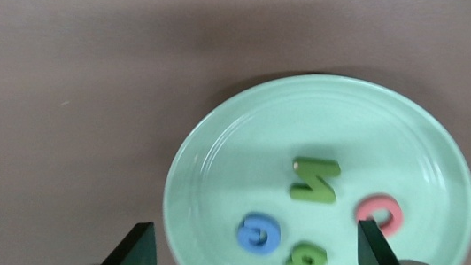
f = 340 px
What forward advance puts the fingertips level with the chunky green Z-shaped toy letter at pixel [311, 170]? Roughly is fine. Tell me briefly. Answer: Something like 67 mm.
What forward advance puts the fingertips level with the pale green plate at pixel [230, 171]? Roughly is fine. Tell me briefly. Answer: Something like 76 mm.
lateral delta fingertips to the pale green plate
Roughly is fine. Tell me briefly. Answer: From here, 22 mm left.
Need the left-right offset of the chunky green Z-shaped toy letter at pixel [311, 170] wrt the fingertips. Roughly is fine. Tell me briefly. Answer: That's 33 mm right.
